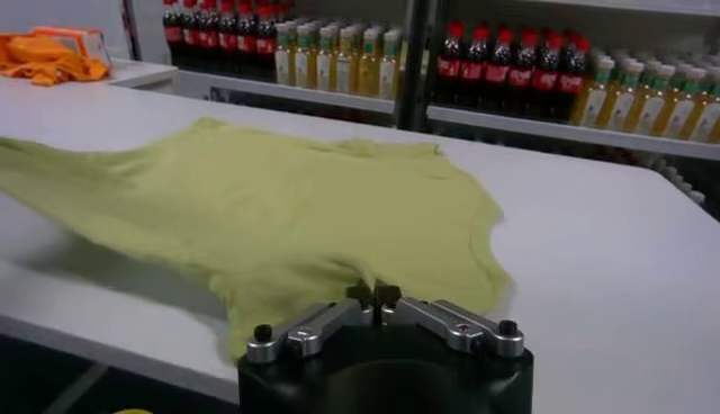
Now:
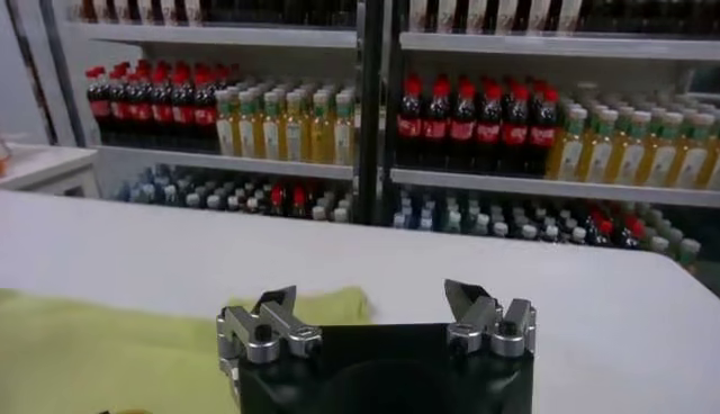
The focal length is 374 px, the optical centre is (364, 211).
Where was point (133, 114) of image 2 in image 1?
[202, 40]
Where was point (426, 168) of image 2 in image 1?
[460, 107]
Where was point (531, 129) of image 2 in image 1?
[560, 76]
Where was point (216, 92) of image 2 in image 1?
[276, 25]
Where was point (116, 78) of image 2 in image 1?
[188, 6]
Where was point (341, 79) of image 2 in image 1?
[388, 22]
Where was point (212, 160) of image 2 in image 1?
[268, 87]
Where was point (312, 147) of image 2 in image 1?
[358, 81]
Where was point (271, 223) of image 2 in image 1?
[334, 124]
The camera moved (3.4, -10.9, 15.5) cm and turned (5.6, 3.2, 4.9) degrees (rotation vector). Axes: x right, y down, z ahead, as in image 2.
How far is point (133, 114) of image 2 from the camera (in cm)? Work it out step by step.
Same point in image 1: (202, 40)
Lens distortion: small
Corrected for the turn = (202, 40) rotated by (-5.6, -3.2, -4.9) degrees = (171, 93)
Shift in x = 171 - 133 = 38 px
Pixels from centre = 171 - 364 = -193 px
Depth = (focal length * move right - pixels from centre * move ahead) / shift = (374 * 3.4 - (-193) * 15.5) / 38 = (1271.6 - (-2991.5)) / 38 = 4263.1 / 38 = 112.2 cm
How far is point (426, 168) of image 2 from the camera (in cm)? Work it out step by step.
Same point in image 1: (460, 107)
Lens distortion: small
Corrected for the turn = (460, 107) rotated by (-5.6, -3.2, -4.9) degrees = (429, 140)
Shift in y = 140 - 168 = -28 px
Pixels from centre = 140 - 211 = -71 px
Depth = (focal length * move down - pixels from centre * move ahead) / shift = (374 * (-10.9) - (-71) * 15.5) / (-28) = (-4076.6 - (-1100.5)) / (-28) = -2976.1 / (-28) = 106.3 cm
